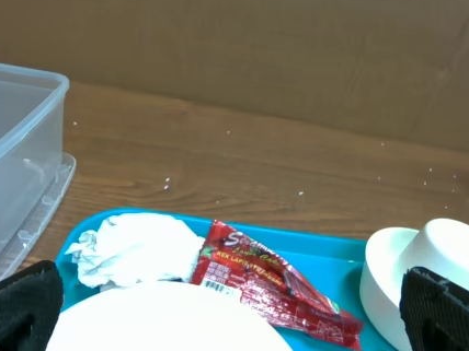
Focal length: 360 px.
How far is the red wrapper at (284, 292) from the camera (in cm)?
26.9
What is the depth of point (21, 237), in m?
0.297
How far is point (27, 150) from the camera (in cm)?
28.0
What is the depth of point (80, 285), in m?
0.267
